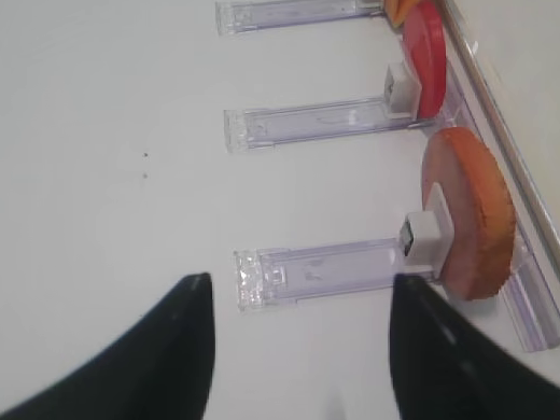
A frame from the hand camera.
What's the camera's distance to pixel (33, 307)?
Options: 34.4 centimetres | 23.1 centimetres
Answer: 34.4 centimetres
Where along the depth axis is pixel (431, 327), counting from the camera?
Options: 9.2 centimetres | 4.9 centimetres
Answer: 9.2 centimetres
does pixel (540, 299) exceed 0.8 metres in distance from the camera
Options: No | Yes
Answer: No
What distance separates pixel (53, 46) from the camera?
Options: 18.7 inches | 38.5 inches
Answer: 18.7 inches
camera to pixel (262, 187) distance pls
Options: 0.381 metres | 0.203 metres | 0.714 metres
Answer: 0.381 metres
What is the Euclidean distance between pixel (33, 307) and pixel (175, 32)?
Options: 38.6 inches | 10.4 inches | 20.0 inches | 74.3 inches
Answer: 10.4 inches
